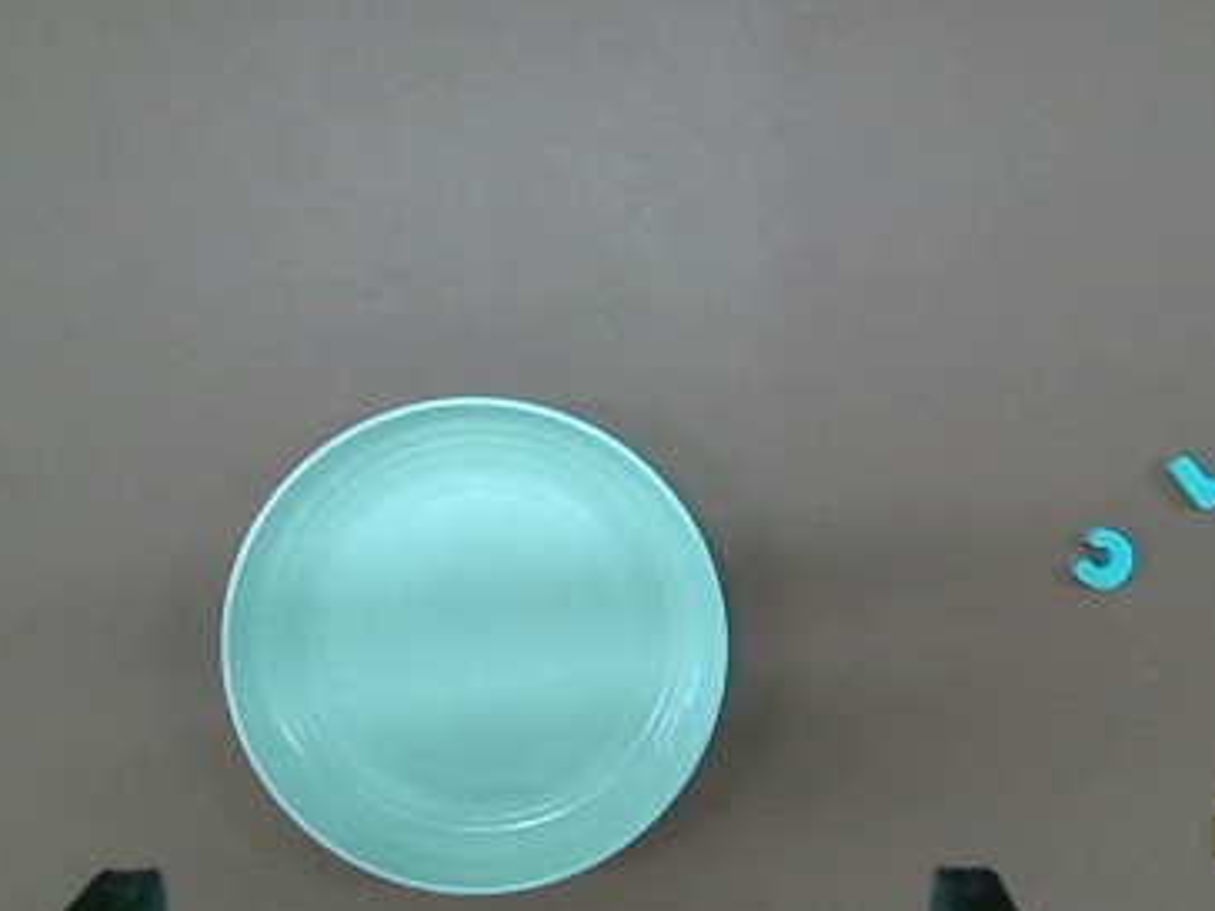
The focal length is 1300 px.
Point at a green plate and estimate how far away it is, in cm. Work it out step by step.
Position in the image: (472, 609)
Edge pixels: (225, 645), (725, 645)
Size in pixels = 725 - 225 = 500 px
Real size ~ 19.7 cm
Depth = focal length * real size / size in pixels = 1300 * 19.7 / 500 = 51.2 cm
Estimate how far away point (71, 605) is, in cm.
52.9
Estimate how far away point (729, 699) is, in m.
0.539
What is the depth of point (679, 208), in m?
0.528
